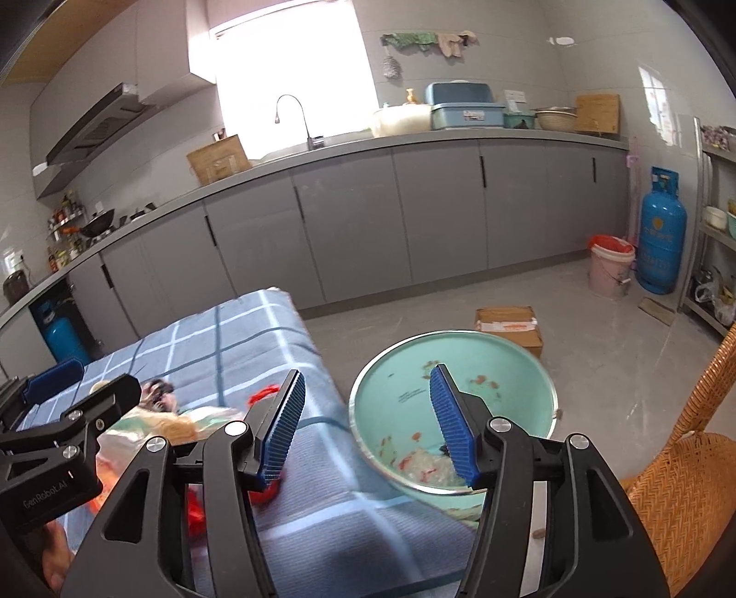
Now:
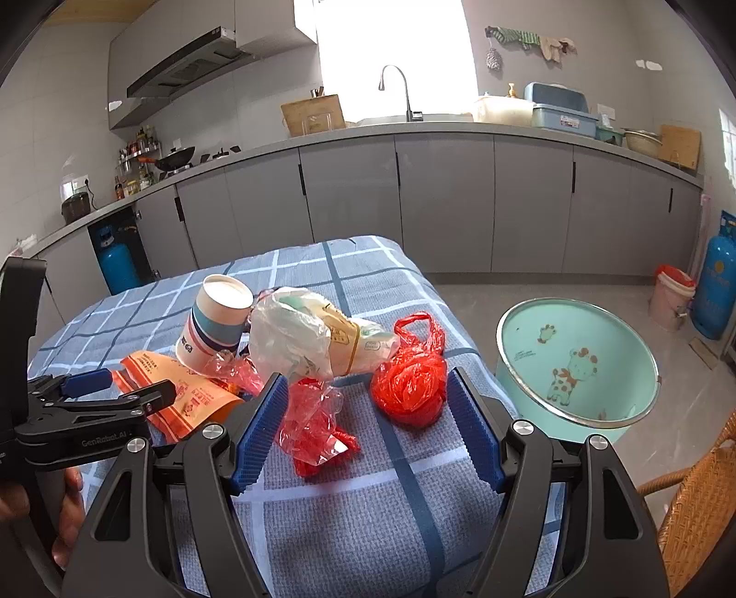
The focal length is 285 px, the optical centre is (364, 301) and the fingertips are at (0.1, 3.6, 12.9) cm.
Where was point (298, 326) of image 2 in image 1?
[118, 449]
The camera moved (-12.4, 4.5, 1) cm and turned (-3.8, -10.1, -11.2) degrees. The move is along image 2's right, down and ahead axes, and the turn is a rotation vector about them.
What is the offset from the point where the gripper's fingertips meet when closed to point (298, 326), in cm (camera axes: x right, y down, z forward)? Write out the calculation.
In image 1: (118, 449)
Lens distortion: too large to triangulate
Depth by eye ≈ 14.9 cm
Right of the camera = (x - centre x) * depth / focal length = (298 - 364) * 14.9 / 285 = -3.5 cm
Down from the camera = (y - centre y) * depth / focal length = (326 - 301) * 14.9 / 285 = 1.3 cm
Offset = (right, down, depth) - fingertips = (-3.5, 1.3, 14.9) - (0.1, 3.6, 12.9) = (-3.6, -2.3, 2.0) cm
Between the fingers? no
